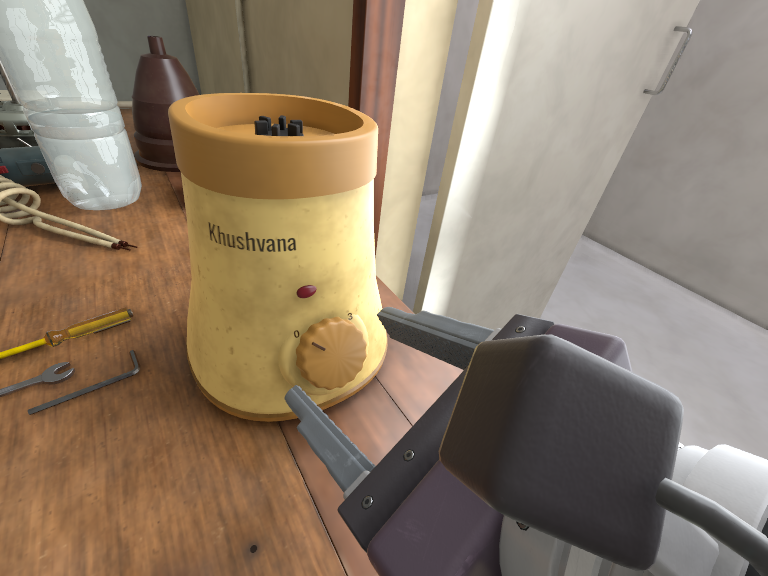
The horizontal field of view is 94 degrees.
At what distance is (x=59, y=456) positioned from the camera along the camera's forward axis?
0.25 m

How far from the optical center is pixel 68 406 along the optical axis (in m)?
0.28

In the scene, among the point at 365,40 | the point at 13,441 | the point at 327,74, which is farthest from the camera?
the point at 327,74

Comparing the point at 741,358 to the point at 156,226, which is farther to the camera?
the point at 741,358

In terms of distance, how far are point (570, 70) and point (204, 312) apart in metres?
0.89

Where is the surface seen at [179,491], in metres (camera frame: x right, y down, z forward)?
(-0.138, 0.137, 0.241)

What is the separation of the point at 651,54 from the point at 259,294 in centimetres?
117.7

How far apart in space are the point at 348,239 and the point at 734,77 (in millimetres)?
2380

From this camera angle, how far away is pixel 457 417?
6.0cm

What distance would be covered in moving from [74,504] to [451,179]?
73.9 centimetres

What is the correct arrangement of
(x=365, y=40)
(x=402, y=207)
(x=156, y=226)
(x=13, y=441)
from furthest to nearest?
1. (x=402, y=207)
2. (x=365, y=40)
3. (x=156, y=226)
4. (x=13, y=441)

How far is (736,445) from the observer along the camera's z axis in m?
1.22

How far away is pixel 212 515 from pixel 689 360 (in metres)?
1.95

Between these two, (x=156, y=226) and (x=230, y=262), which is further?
(x=156, y=226)

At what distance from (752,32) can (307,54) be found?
209.1 centimetres

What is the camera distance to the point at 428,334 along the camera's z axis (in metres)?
0.21

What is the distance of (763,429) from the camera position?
4.237ft

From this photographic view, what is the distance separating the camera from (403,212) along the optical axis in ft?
2.78

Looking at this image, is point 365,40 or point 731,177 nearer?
point 365,40

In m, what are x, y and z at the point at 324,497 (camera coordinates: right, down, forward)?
(-0.041, 0.146, 0.248)

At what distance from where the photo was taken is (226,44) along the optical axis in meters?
1.17

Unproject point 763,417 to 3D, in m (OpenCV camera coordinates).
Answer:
(1.420, 0.484, 1.336)

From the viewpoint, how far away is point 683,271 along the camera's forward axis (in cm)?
201.9
